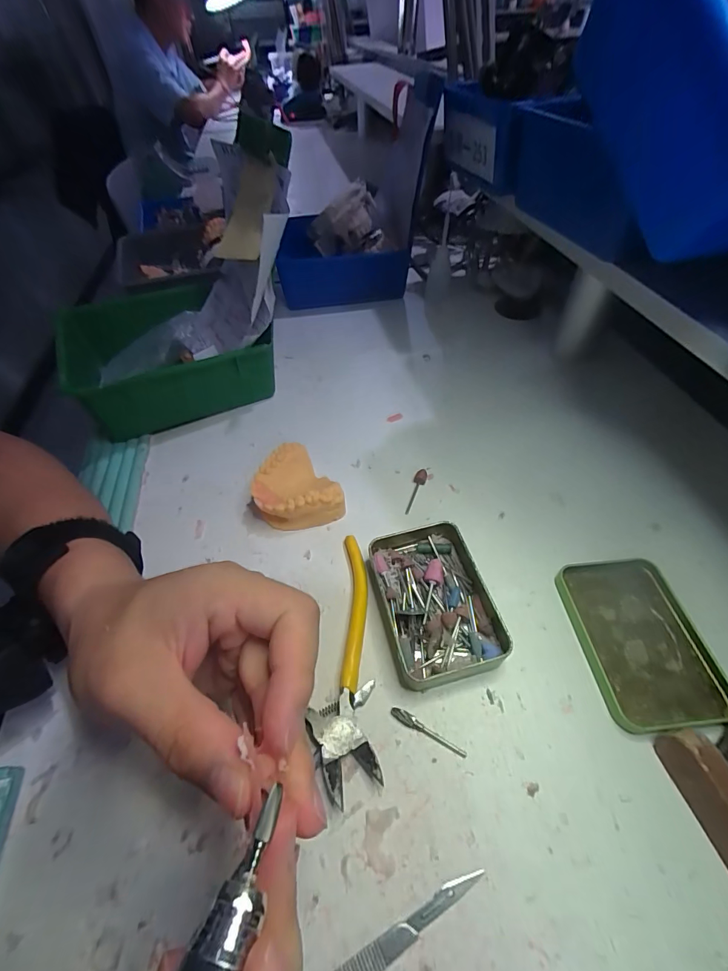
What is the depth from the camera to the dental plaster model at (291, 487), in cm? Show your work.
Edges: (250, 491), (343, 492)
Physical size parallel to the image plane ~ 7.4 cm
Size in the image = sqrt((343 - 250)**2 + (492 - 491)**2) = 93 px
Focal length ~ 390 px
Distance from the camera = focal length * physical size / size in the image = 390 * 7.4 / 93 = 31.0 cm
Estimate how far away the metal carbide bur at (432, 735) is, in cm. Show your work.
Edges: (391, 708), (464, 758)
Physical size parallel to the image plane ~ 4.9 cm
Size in the image = sqrt((464 - 391)**2 + (758 - 708)**2) = 88 px
Distance from the camera = focal length * physical size / size in the image = 390 * 4.9 / 88 = 21.7 cm
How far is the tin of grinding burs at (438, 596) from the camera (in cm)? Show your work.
Edges: (415, 529), (461, 679)
Physical size parallel to the image plane ~ 10.3 cm
Size in the image = sqrt((461 - 415)**2 + (679 - 529)**2) = 157 px
Distance from the camera = focal length * physical size / size in the image = 390 * 10.3 / 157 = 25.6 cm
